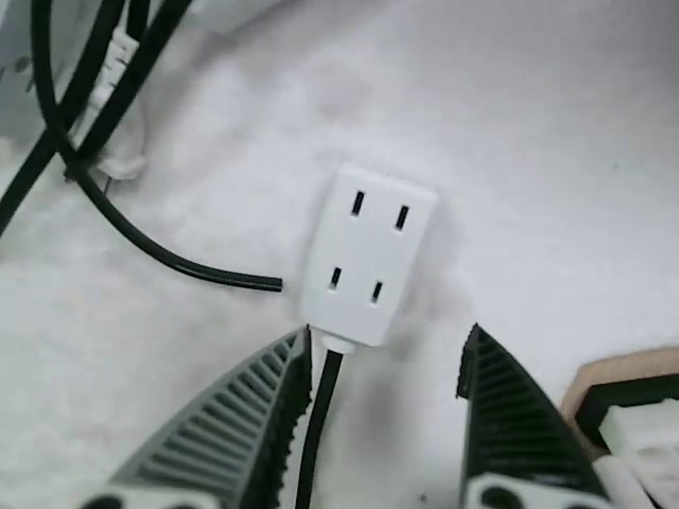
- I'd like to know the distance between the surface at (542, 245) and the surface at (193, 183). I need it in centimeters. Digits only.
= 10.9
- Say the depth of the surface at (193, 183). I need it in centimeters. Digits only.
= 15.5
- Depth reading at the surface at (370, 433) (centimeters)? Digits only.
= 17.1
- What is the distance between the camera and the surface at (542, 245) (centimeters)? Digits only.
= 14.1
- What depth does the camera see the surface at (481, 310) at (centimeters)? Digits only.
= 15.0
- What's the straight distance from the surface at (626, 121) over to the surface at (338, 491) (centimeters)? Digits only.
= 15.6
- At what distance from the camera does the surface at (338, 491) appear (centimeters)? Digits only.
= 18.2
